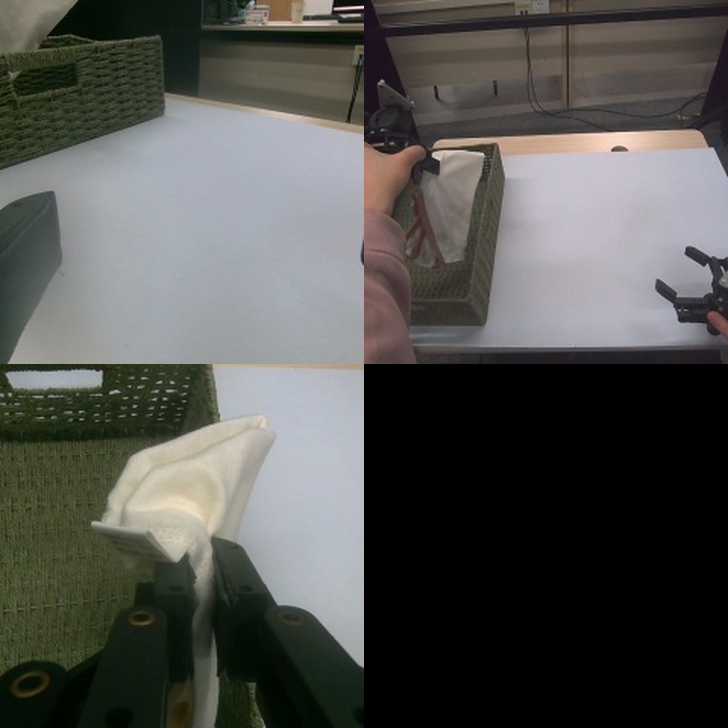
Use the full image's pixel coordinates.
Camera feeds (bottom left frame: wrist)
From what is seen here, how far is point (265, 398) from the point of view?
0.409 meters

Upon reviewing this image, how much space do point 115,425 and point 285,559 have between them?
23.7 centimetres

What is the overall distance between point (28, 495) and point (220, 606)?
297mm

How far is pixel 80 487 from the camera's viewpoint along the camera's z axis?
1.100 feet

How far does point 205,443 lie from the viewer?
0.143 meters

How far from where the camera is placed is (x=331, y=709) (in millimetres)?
49

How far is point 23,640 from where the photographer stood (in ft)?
0.983

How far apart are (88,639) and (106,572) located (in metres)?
0.066

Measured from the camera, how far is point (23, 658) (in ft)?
0.974

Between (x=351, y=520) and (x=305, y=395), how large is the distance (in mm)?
169

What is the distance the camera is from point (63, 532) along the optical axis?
324mm

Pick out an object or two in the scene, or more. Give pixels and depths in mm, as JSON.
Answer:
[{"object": "cream cloth", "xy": [201, 484], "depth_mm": 122}]

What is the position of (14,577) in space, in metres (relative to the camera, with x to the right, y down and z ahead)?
(-0.161, 0.030, 0.307)

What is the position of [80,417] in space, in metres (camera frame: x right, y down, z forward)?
(-0.100, -0.126, 0.319)

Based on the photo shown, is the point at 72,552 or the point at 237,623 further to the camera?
the point at 72,552

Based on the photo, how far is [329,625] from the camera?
0.375 m

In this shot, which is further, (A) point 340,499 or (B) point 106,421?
(A) point 340,499

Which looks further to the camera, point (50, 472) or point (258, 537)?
point (258, 537)
